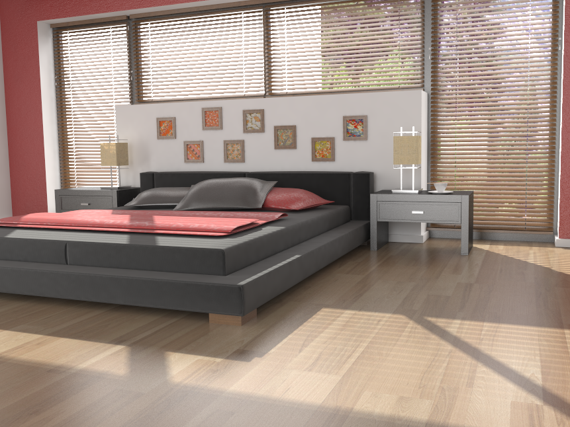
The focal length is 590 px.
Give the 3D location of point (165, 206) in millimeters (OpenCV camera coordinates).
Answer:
(-938, -55, 4608)

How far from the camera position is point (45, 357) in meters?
2.22

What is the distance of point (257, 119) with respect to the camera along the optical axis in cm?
507

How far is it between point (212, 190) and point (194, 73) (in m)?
1.72

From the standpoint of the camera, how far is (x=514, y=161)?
4583mm

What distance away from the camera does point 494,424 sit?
1.62 m

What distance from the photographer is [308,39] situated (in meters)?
5.10

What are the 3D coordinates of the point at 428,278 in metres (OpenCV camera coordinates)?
(0.83, 0.38, 3.40)

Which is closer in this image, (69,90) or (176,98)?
(176,98)

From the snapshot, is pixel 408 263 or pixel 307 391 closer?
pixel 307 391

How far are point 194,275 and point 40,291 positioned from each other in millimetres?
837

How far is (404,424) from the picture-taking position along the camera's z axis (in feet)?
5.37

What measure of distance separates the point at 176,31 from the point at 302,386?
4.49 m

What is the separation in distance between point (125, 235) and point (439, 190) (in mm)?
2249

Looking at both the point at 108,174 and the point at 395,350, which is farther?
the point at 108,174

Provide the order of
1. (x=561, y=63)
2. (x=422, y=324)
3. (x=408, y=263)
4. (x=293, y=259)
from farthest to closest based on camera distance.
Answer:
(x=561, y=63), (x=408, y=263), (x=293, y=259), (x=422, y=324)

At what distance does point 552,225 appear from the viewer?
178 inches

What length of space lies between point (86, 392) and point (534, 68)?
4.04 meters

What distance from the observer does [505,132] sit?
183 inches

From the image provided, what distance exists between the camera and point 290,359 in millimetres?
2156

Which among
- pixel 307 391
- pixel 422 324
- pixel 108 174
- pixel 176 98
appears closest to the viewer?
pixel 307 391

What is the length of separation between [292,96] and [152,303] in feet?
9.75

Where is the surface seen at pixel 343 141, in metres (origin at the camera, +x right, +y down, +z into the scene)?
(0.48, -0.59, 4.80)
